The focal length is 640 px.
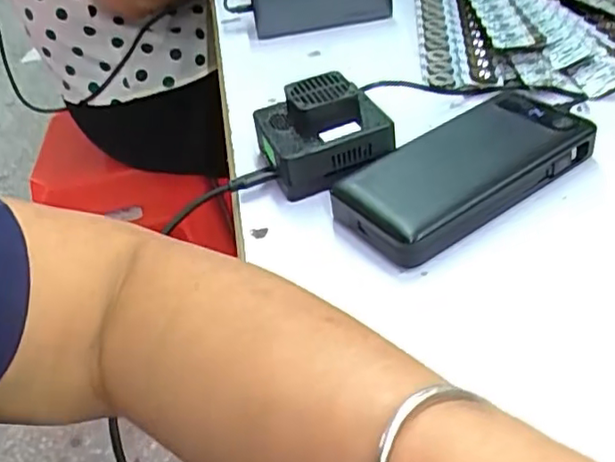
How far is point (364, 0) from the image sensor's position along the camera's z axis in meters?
0.691

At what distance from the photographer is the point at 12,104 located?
213.7cm

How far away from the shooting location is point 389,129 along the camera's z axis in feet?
1.376

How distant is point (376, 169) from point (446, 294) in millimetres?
88

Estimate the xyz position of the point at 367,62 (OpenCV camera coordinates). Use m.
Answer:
(0.061, -0.171, 0.657)

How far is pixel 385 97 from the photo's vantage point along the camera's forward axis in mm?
462

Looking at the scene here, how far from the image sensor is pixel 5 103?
7.034 feet

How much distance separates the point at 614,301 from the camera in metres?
0.318

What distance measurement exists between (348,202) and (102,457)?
0.967 m

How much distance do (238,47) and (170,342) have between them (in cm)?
50.9

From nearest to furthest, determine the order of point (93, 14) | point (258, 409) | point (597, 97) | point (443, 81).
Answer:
point (258, 409), point (597, 97), point (443, 81), point (93, 14)

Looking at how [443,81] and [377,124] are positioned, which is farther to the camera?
[443,81]

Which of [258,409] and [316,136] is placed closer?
[258,409]

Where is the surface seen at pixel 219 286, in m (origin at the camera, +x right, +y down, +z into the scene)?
(-0.030, 0.019, 0.220)

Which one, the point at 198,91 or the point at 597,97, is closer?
the point at 597,97

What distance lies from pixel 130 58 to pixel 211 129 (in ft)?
0.550

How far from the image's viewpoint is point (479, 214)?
0.363 metres

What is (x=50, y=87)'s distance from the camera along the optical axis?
0.854 m

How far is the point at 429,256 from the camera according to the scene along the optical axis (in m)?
0.351

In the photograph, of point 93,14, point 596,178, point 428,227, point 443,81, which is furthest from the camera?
point 93,14

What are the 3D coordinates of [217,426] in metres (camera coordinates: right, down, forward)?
(-0.028, 0.062, 0.204)

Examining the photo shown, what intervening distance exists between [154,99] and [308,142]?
1.681 ft

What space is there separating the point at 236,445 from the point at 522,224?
0.236 meters
